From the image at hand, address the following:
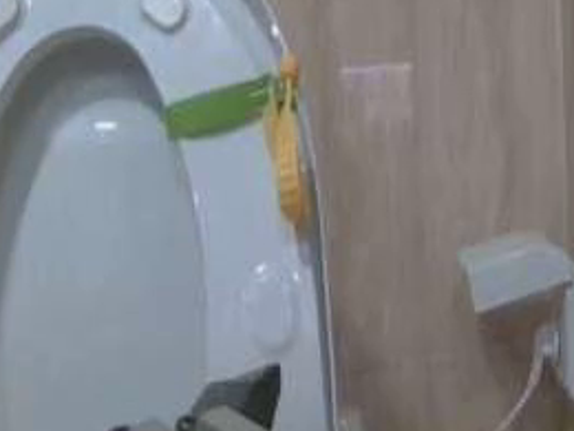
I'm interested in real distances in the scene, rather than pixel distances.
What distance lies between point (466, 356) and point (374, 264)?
0.457 feet

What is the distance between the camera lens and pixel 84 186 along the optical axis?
2.059 feet

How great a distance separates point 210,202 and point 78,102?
0.153 m

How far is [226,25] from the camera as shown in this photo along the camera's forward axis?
1.933ft

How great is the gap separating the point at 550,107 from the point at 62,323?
0.565 meters

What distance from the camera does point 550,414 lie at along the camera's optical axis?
81.9cm

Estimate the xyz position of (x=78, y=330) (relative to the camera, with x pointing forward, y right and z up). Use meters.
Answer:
(0.615, -0.161, -0.068)

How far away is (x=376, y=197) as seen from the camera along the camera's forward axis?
85.5 cm

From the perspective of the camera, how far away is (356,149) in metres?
0.858

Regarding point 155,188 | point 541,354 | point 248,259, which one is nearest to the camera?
point 248,259

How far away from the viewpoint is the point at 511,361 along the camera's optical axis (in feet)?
2.725

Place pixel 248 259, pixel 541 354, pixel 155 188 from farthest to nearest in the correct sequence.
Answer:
1. pixel 541 354
2. pixel 155 188
3. pixel 248 259

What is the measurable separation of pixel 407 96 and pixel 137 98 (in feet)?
1.146

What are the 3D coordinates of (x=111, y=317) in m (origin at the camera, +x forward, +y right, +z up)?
(0.614, -0.136, -0.060)

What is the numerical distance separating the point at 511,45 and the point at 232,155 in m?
0.438

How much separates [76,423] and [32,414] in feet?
0.110

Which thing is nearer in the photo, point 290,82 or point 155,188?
point 290,82

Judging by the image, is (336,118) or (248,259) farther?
(336,118)

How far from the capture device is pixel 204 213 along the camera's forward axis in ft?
1.809

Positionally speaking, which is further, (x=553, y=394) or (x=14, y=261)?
(x=553, y=394)

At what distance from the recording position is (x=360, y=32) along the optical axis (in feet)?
2.816

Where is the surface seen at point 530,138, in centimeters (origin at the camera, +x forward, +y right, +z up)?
(83.3, 29.7, 7.1)

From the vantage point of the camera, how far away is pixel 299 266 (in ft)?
1.722
